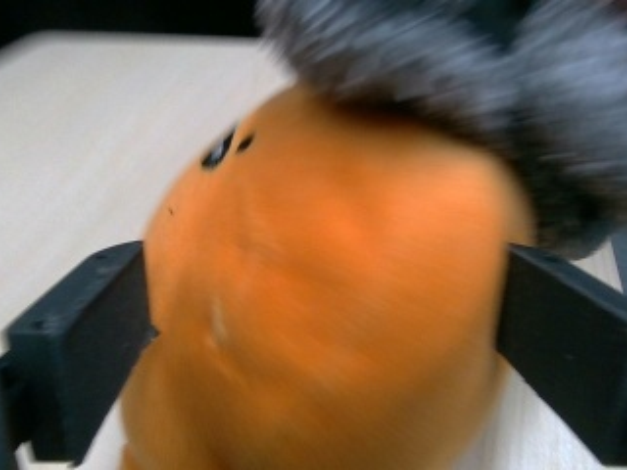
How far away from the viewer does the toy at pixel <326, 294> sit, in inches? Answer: 3.4 in
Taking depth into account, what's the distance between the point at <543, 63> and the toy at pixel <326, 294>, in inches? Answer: 2.7 in
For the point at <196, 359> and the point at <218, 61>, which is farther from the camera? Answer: The point at <218, 61>
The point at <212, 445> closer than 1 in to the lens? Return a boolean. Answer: False
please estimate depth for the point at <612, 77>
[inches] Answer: 3.7 in
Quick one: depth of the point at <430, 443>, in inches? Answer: 3.4 in
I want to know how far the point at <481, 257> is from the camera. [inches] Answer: 3.3 in
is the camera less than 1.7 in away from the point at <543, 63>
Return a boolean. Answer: False
